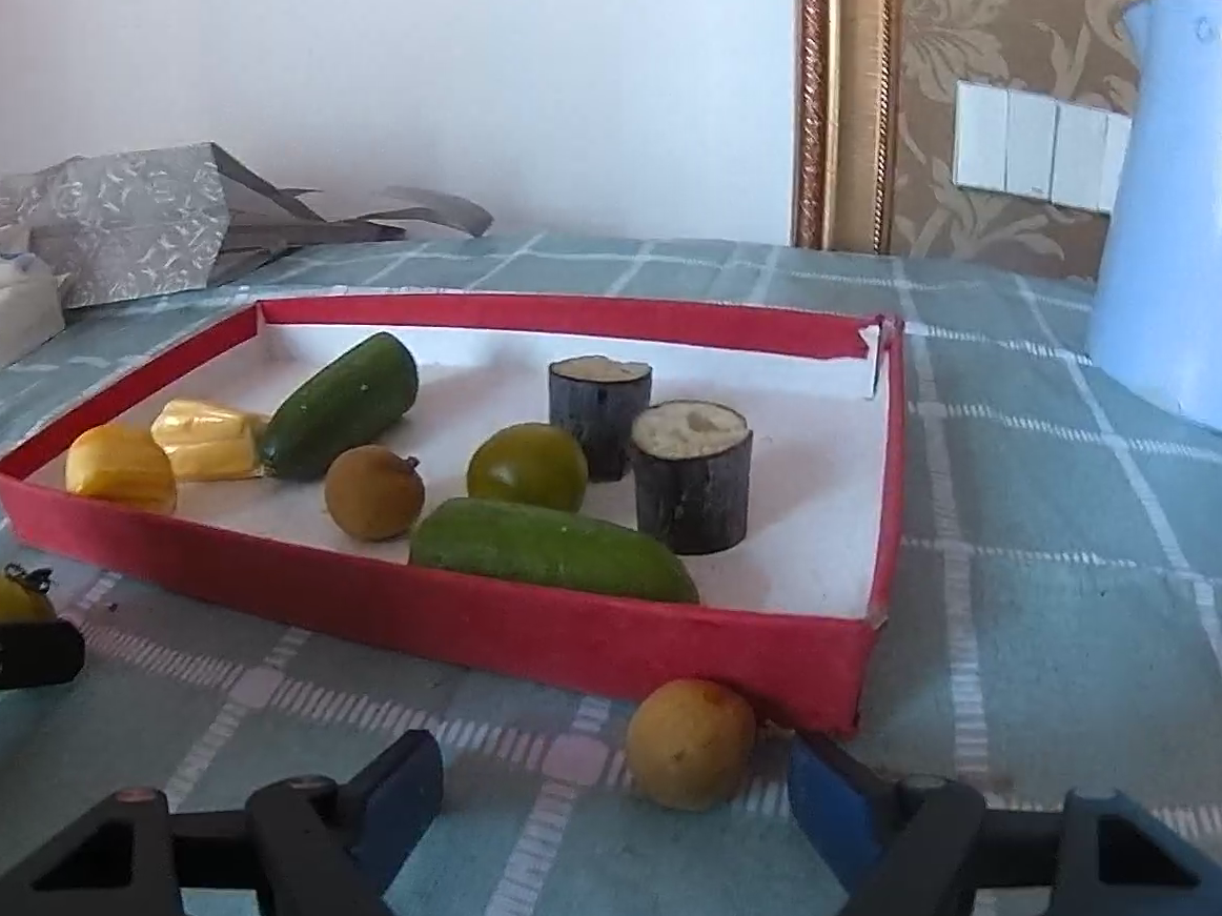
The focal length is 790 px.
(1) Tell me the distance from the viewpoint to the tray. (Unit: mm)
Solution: approximately 178 millimeters
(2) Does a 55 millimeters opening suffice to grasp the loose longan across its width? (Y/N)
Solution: Y
